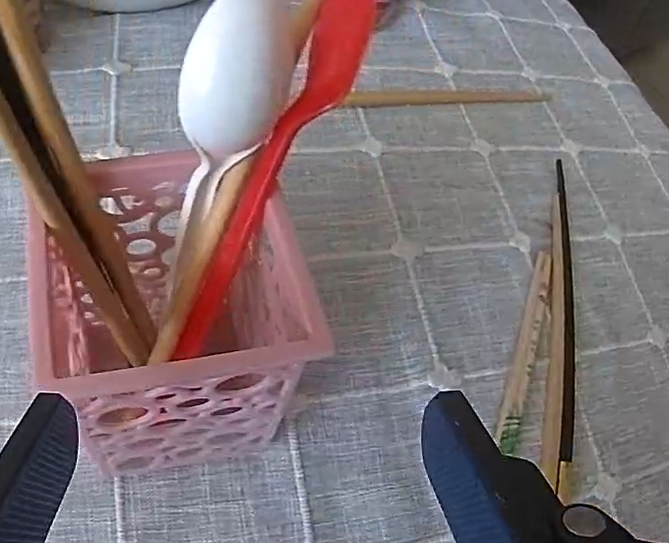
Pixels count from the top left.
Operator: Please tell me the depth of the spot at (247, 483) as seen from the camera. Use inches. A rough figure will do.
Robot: Close to 9 inches.
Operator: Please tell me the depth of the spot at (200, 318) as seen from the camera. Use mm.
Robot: I'd say 196 millimeters.
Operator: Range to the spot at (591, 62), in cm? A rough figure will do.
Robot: It's 45 centimeters away.
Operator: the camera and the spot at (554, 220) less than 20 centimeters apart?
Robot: No.
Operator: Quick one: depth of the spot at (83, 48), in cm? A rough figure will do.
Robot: It's roughly 34 centimeters from the lens.
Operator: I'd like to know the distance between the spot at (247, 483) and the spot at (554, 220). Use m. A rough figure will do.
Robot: ~0.23 meters
